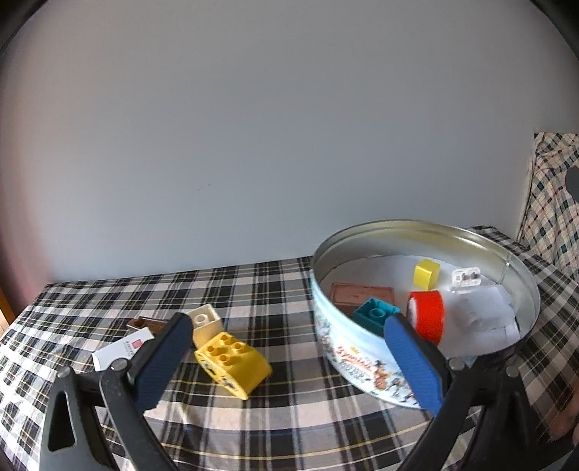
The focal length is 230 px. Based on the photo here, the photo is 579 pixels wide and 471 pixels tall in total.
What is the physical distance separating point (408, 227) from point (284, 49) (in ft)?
1.036

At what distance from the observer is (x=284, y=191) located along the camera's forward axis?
34.0 cm

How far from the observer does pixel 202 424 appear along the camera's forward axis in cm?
12.7

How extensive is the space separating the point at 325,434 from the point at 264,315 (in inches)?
6.05

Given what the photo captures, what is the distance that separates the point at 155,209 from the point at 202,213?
8.0 centimetres

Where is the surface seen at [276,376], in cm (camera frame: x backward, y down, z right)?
(-17.6, 12.2, -1.1)

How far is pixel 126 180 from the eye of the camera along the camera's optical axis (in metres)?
0.298

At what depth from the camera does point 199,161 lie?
308 millimetres

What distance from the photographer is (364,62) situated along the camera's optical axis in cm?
27.2

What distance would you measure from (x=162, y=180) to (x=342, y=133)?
0.280m

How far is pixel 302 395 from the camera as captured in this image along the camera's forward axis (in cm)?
15.6

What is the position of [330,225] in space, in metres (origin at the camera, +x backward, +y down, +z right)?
(-0.368, -0.017, 0.065)

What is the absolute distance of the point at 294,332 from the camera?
0.226 m

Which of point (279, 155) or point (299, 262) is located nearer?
point (279, 155)

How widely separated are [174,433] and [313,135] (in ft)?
1.249

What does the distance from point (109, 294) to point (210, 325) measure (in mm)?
265

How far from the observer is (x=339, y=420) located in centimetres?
13.0

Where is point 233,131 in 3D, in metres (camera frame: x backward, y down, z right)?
(-0.299, -0.148, -0.078)

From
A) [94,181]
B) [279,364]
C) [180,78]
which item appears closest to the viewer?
[279,364]

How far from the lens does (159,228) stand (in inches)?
13.13

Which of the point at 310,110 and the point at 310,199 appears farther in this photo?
the point at 310,199

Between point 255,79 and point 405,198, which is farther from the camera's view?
point 405,198

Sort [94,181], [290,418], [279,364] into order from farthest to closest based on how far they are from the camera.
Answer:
1. [94,181]
2. [279,364]
3. [290,418]
